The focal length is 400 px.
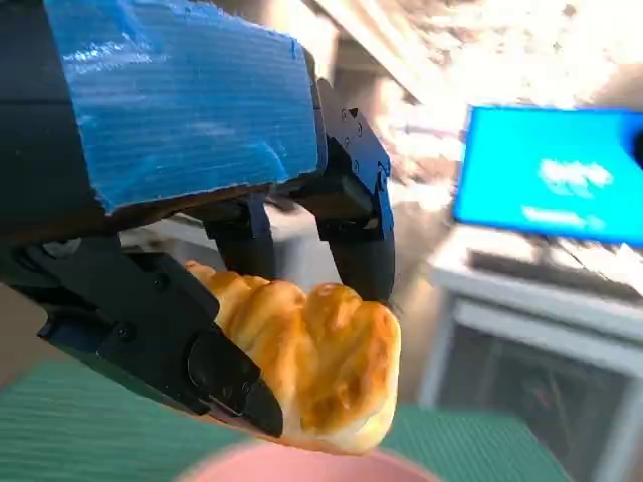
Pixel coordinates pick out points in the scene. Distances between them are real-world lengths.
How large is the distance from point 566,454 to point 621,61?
415.4 cm

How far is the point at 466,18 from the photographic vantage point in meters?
4.273

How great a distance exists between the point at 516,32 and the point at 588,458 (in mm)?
4282

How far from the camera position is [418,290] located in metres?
3.231

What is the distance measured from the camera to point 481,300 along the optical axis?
1.002m

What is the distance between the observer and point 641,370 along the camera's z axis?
34.04 inches

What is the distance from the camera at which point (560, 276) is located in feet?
3.365

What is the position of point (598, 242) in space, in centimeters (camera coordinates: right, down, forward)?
(71.7, -0.3, 100.6)

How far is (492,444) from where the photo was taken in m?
0.429

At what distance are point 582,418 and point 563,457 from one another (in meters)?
0.148

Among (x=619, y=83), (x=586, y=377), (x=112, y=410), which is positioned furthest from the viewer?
(x=619, y=83)

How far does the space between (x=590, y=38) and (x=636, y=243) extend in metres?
3.970

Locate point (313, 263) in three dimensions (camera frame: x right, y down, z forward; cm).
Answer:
(-2.6, 8.3, 162.8)

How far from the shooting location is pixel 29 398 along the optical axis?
38.2 centimetres

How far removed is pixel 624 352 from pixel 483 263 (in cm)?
36.7

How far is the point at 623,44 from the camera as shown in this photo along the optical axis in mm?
3752

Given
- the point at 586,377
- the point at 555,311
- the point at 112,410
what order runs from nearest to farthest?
the point at 112,410
the point at 555,311
the point at 586,377

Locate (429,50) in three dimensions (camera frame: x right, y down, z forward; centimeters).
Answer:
(125.1, -221.0, 448.2)

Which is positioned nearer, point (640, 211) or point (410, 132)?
point (640, 211)

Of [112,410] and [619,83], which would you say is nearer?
[112,410]

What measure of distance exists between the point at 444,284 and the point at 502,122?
1.560ft

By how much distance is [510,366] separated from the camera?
1251mm

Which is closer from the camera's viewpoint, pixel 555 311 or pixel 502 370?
pixel 555 311
